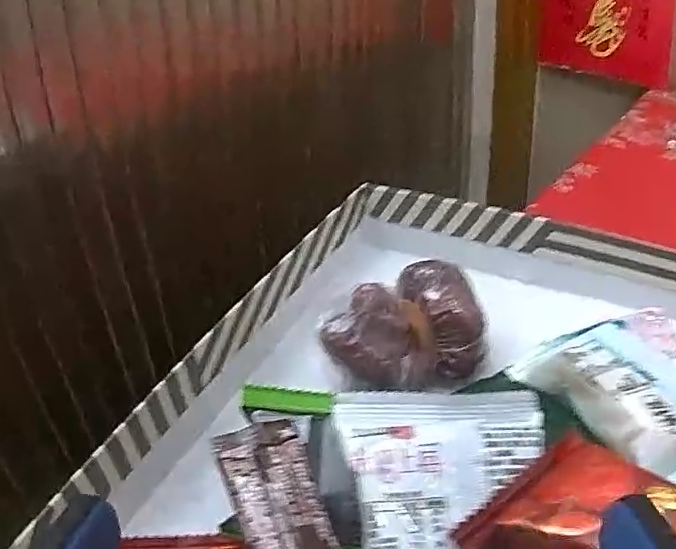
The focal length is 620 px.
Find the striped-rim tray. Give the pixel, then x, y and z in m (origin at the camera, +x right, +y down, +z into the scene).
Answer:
(207, 363), at (-0.048, 0.033, 0.222)

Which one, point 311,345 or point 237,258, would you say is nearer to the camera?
point 311,345

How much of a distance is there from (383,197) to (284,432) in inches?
6.43

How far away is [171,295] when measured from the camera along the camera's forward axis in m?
0.421

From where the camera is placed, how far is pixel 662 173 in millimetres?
417

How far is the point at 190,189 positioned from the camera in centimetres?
41.0

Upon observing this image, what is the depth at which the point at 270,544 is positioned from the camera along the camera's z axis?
0.155 m

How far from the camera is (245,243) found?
473 millimetres

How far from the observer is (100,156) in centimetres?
34.1

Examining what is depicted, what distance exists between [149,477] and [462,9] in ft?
2.047

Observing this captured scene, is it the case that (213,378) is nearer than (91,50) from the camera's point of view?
Yes

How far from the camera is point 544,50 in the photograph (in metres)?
0.714

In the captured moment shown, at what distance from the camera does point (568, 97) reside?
73.6 centimetres

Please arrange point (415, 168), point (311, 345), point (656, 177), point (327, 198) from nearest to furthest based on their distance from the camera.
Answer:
point (311, 345), point (656, 177), point (327, 198), point (415, 168)

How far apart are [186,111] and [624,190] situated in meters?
0.300

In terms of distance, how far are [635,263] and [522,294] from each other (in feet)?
0.190

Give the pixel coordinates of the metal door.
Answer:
[15,137]

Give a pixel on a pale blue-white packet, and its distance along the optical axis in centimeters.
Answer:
[638,393], 17.1 centimeters

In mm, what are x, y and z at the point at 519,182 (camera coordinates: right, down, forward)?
(248, -129, 813)

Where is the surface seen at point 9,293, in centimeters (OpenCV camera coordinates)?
(-18.5, 0.8, 31.0)
